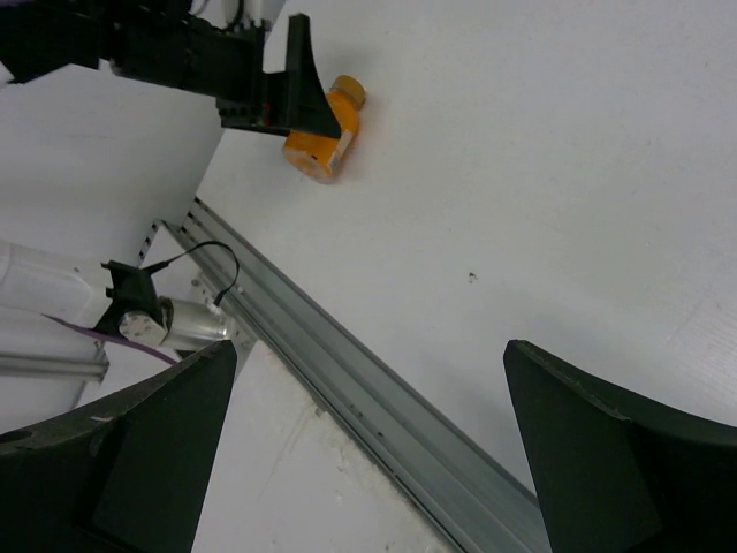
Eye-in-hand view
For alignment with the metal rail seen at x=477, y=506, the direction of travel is right.
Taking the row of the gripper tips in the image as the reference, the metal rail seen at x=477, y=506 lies below it.
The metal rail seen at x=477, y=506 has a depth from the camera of 357 millimeters.
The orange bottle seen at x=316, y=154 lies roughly 390 millimeters from the fingertips.
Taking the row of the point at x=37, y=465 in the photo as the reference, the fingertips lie above it.
